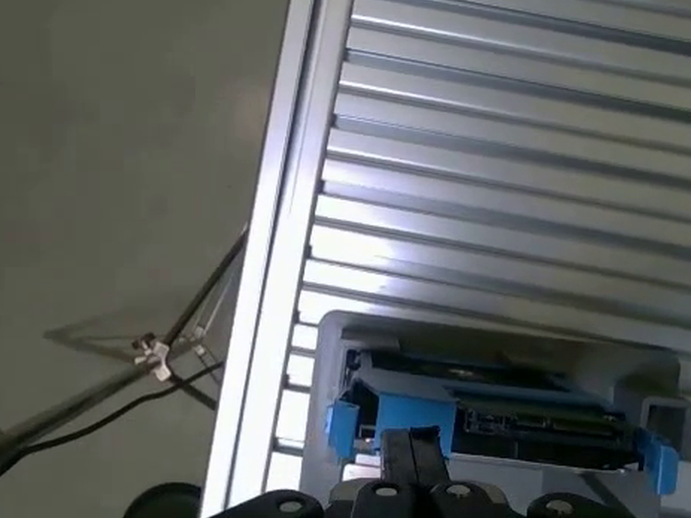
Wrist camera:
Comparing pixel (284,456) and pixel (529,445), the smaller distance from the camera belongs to pixel (529,445).
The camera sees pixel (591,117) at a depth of thirty-five centimetres.
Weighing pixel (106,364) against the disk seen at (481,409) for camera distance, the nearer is the disk seen at (481,409).
